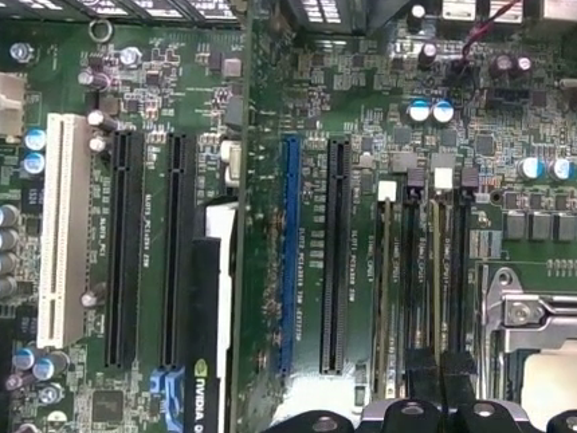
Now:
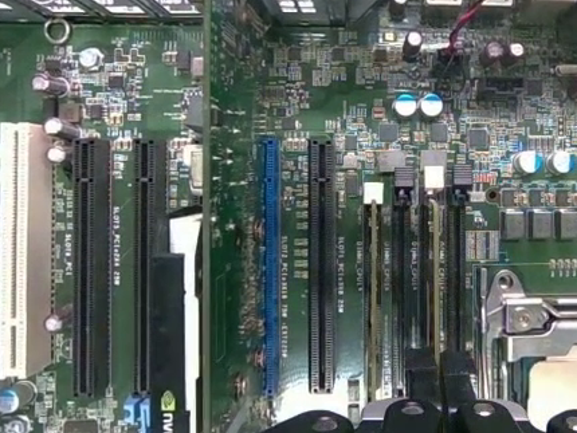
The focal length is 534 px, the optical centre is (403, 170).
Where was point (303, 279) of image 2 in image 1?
[318, 268]
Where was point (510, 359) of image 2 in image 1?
[507, 350]
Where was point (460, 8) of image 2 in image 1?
[473, 24]
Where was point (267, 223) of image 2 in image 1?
[288, 214]
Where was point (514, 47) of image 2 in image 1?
[522, 61]
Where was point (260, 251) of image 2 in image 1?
[281, 240]
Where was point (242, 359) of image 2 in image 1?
[263, 337]
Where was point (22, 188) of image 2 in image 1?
[65, 174]
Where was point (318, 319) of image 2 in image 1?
[331, 306]
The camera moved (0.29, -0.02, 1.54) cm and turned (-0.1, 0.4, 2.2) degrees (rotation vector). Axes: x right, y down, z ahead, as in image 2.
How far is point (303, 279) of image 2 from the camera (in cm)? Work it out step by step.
In image 1: (318, 268)
Lens distortion: small
With the camera's turn undone = (318, 268) rotated by (0.1, -0.4, -2.2) degrees = (318, 270)
Disparity in x = 318 - 303 = 15 px
Pixels from centre = 318 - 403 = -85 px
Depth = (focal length × move right - pixels from centre × move ahead) / disparity = (534 × 0.29 - (-85) × 1.54) / 15 = (154.86 - (-130.9)) / 15 = 285.76 / 15 = 19.1 cm
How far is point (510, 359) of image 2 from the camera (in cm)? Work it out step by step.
In image 1: (507, 350)
Lens distortion: small
With the camera's turn undone = (507, 350) rotated by (0.1, -0.4, -2.2) degrees = (510, 345)
Disparity in y = 345 - 359 = -14 px
Pixels from centre = 345 - 170 = 175 px
Depth = (focal length × move down - pixels from centre × move ahead) / disparity = (534 × (-0.02) - 175 × 1.54) / (-14) = (-10.68 - 269.5) / (-14) = -280.18 / (-14) = 20.0 cm
